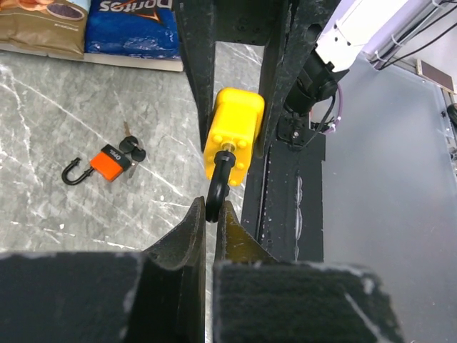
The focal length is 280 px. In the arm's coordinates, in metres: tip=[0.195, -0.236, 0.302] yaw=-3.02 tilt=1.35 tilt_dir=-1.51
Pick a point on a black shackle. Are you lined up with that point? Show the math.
Black shackle: pixel (217, 188)
Spot straight below the gripper: (216, 206)
Error right in the picture ≈ -0.004 m
Error up in the picture ≈ 0.001 m
Picture right, in the arm's axes = (cos(yaw), sin(yaw)) = (cos(-3.02), sin(-3.02)) = (-0.993, -0.121)
Picture up, in the arm's axes = (-sin(yaw), cos(yaw)) = (0.121, -0.993)
Move = error right × picture right + error up × picture up = -0.004 × (-0.993, -0.121) + 0.001 × (0.121, -0.993) = (0.004, -0.001) m
Target = tip + move = (0.195, -0.236) + (0.004, -0.001) = (0.199, -0.237) m
Distance to move = √(0.004² + (-0.001)²) = 0.004 m
Lined up (within 0.02 m)? 0.004 < 0.02, so yes
